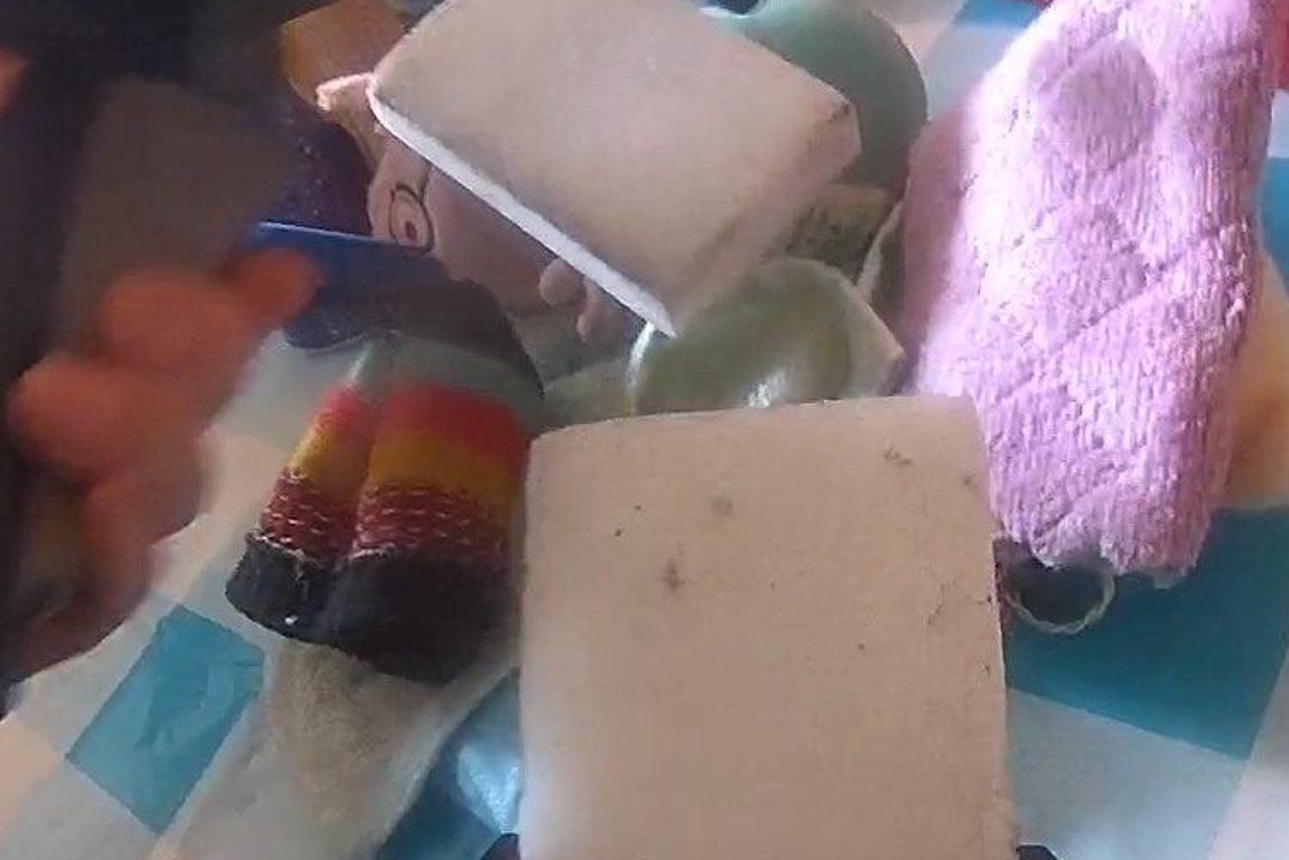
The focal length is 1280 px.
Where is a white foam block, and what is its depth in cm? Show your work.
Pixel: (769, 817)
Opposite edges: (521, 831), (1006, 799)
Size in the image = √((1006 − 521)² + (831 − 799)²) = 486 px
Real size ≈ 4.5 cm
Distance from the camera = focal length × real size / size in the image = 1280 × 4.5 / 486 = 11.9 cm
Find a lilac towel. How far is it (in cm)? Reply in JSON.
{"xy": [1083, 205], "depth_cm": 21.6}
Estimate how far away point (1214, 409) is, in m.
0.197
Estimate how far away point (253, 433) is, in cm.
37.5
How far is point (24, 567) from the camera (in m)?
0.148
